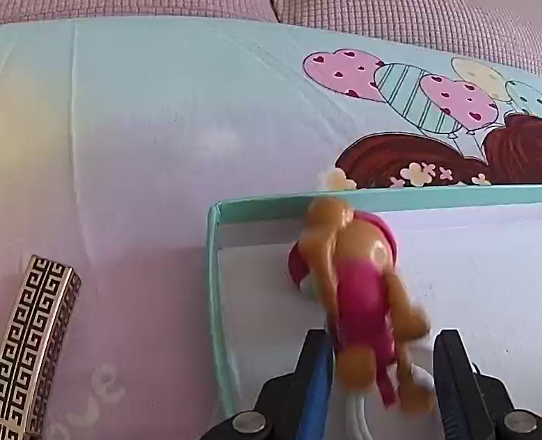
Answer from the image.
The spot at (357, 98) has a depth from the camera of 9.8 in.
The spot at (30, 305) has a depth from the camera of 5.5 in.
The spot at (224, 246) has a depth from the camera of 6.8 in.
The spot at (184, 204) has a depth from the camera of 7.4 in.
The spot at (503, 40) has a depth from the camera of 15.5 in.
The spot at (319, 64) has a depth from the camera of 10.5 in.
